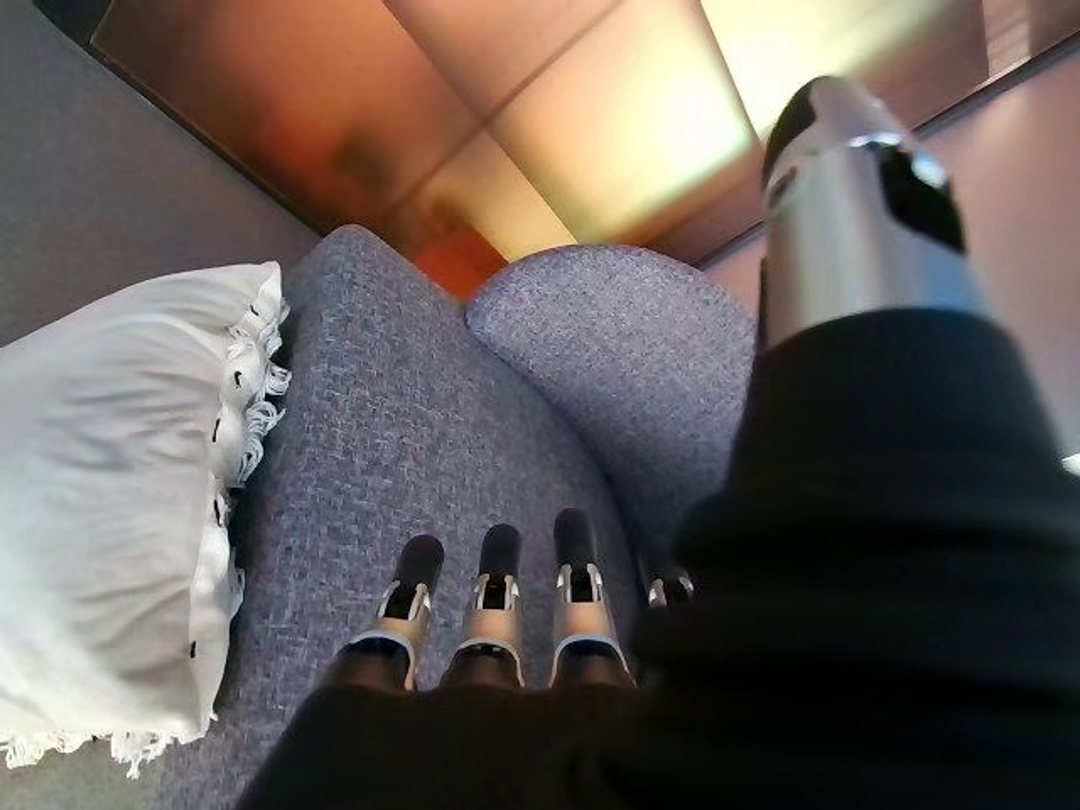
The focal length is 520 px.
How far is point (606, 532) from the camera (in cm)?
78.8
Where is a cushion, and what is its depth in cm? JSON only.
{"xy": [108, 505], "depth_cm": 34.6}
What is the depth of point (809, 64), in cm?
100.8
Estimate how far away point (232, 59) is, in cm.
93.7
